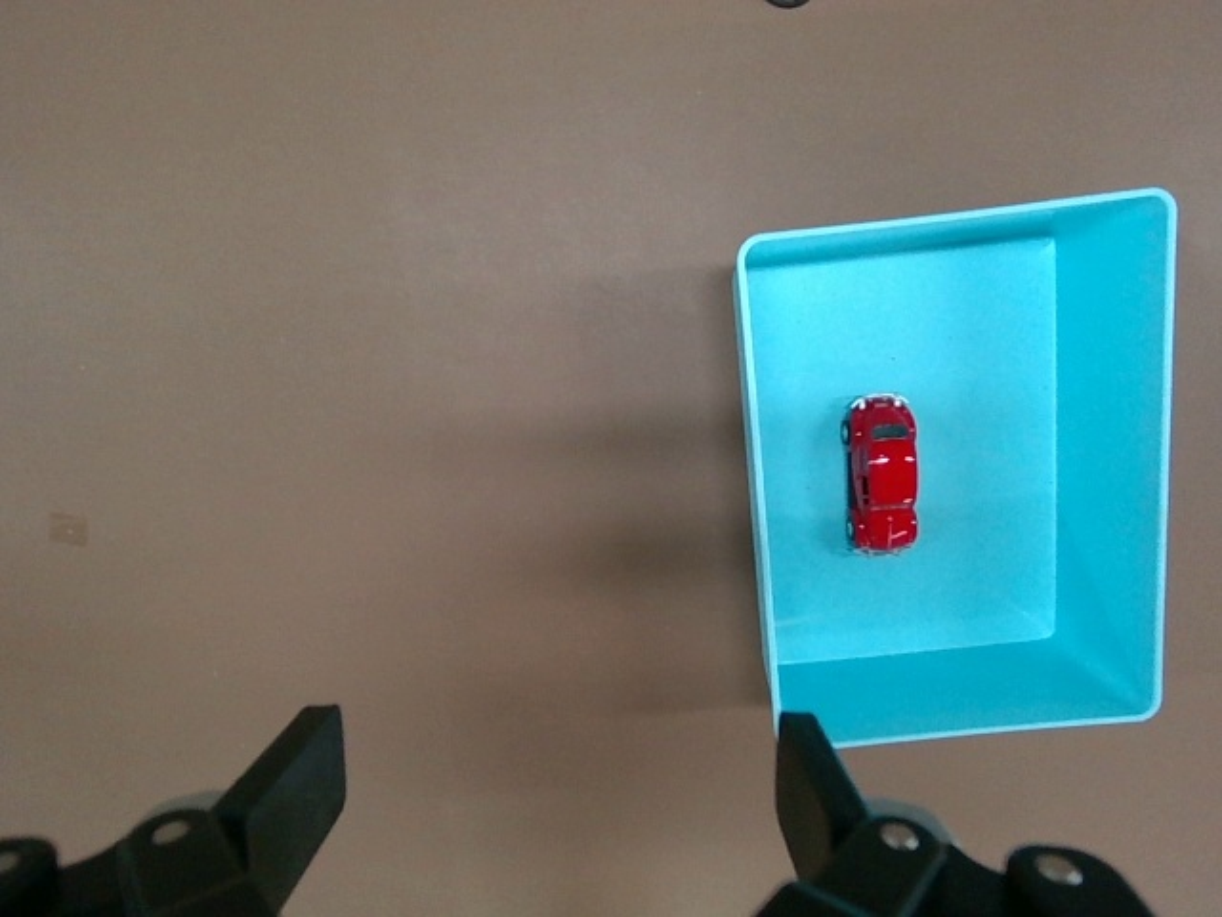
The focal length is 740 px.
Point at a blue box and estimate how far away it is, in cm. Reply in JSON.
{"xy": [1016, 323], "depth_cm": 51.1}
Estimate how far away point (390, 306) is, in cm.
52.4
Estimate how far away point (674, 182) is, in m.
0.503
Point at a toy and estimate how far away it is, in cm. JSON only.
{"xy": [881, 425], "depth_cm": 49.7}
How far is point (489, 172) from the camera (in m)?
0.505
